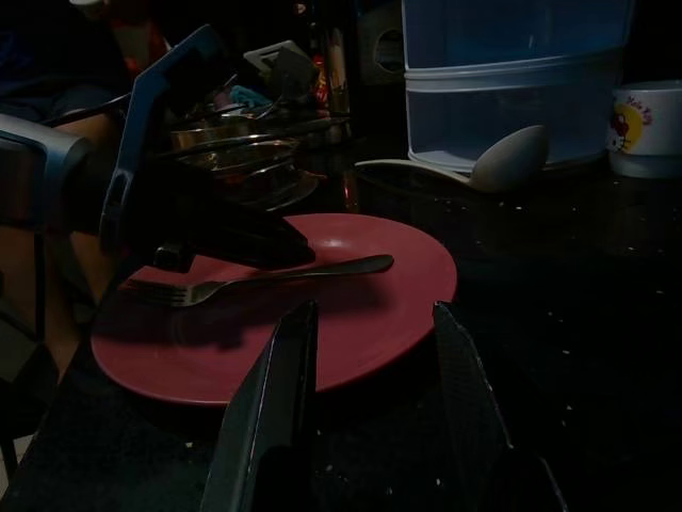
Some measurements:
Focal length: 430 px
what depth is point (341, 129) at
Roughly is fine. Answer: Roughly 74 centimeters
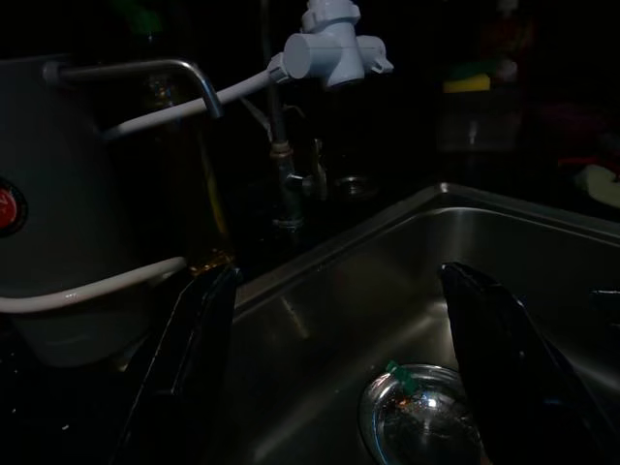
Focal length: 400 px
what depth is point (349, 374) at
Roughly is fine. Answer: Roughly 54 centimeters
